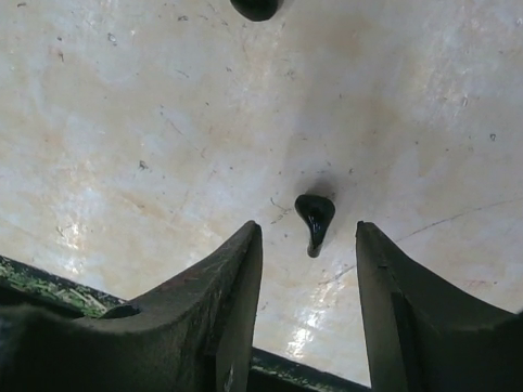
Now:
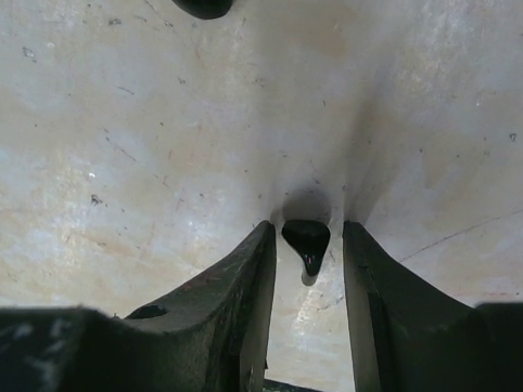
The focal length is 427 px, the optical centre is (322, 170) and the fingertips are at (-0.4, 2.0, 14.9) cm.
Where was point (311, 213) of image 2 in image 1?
[321, 190]
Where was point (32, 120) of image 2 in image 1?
[103, 93]
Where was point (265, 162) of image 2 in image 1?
[287, 143]
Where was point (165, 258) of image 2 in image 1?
[192, 223]
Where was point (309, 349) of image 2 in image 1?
[308, 323]
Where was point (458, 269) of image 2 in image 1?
[444, 254]
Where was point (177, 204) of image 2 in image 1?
[210, 174]
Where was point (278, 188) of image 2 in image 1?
[295, 167]
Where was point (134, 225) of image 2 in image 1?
[170, 191]
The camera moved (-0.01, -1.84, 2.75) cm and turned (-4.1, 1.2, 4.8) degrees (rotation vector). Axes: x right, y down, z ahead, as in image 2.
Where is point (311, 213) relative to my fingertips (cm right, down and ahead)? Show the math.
Match in image 1: (321, 190)
Lens distortion: small
With the camera's turn undone = (321, 190) rotated by (4.1, -1.2, -4.8) degrees = (312, 160)
Disparity in y = 160 - 213 = -53 px
Pixels from centre = 160 - 170 = -10 px
Depth = (focal length × move down - pixels from centre × move ahead) / disparity = (427 × (-1.84) - (-10) × 2.75) / (-53) = (-785.68 - (-27.5)) / (-53) = -758.18 / (-53) = 14.3 cm
Right of the camera = (x - centre x) × depth / focal length = (311 - 322) × 14.3 / 427 = -0.4 cm
Down from the camera = (y - centre y) × depth / focal length = (213 - 170) × 14.3 / 427 = 1.4 cm
Offset = (right, down, depth) - fingertips = (-0.4, 1.4, 14.3) - (-0.4, 2.0, 14.9) = (0.0, -0.6, -0.6) cm
Between the fingers? yes
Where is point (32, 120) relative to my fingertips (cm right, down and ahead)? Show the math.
Match in image 1: (103, 93)
Lens distortion: small
With the camera's turn undone = (103, 93) rotated by (4.1, -1.2, -4.8) degrees = (81, 80)
Disparity in x = 81 - 32 = 49 px
Pixels from centre = 81 - 322 = -241 px
Depth = (focal length × move right - pixels from centre × move ahead) / disparity = (427 × (-0.01) - (-241) × 2.75) / 49 = (-4.27 - (-662.75)) / 49 = 658.48 / 49 = 13.4 cm
Right of the camera = (x - centre x) × depth / focal length = (32 - 322) × 13.4 / 427 = -9.1 cm
Down from the camera = (y - centre y) × depth / focal length = (120 - 170) × 13.4 / 427 = -1.6 cm
Offset = (right, down, depth) - fingertips = (-9.1, -1.6, 13.4) - (-0.4, 2.0, 14.9) = (-8.7, -3.6, -1.5) cm
Between the fingers? no
